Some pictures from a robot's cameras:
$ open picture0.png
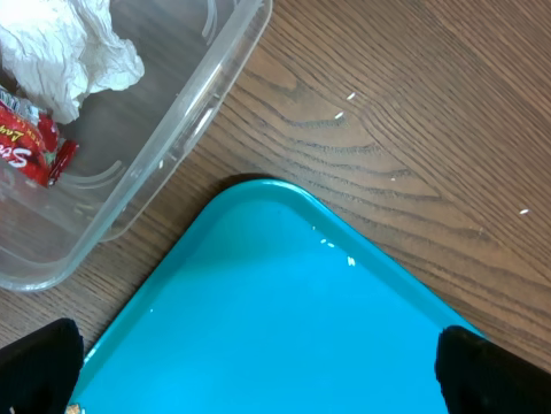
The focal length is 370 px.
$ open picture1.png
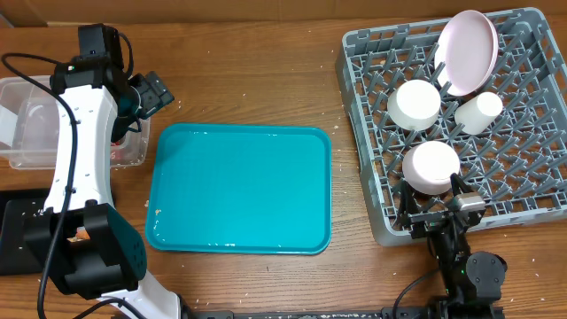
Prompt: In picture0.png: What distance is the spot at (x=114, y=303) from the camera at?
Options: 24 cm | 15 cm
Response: 24 cm

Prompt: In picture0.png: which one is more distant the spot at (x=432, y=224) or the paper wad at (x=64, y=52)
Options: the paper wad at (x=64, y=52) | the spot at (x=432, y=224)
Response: the spot at (x=432, y=224)

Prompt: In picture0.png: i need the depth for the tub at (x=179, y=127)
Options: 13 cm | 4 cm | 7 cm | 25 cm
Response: 13 cm

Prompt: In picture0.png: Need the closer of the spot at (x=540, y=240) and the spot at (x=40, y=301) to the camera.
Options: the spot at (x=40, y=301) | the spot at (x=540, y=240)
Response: the spot at (x=40, y=301)

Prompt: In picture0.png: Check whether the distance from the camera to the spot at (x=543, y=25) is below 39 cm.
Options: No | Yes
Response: Yes

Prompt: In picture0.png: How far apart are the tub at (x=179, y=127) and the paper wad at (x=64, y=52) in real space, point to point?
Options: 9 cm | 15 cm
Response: 9 cm

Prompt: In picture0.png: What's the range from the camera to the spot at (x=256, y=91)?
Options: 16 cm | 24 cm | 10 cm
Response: 24 cm

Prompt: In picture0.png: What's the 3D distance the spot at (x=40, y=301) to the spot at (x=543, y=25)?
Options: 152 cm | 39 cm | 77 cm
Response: 39 cm

